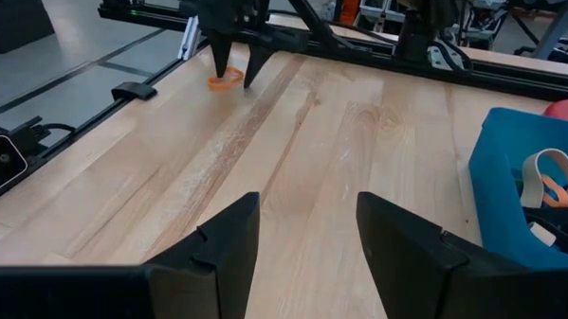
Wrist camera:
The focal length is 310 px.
1. Need the left-right offset of the small shallow teal-blue plastic bin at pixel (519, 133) wrt the fingertips. Tell me briefly.
I'd say 0.250m right.
2. Along the approach vector, what's the offset from the TCP to the small shallow teal-blue plastic bin? Tell me briefly.
Roughly 0.220m.
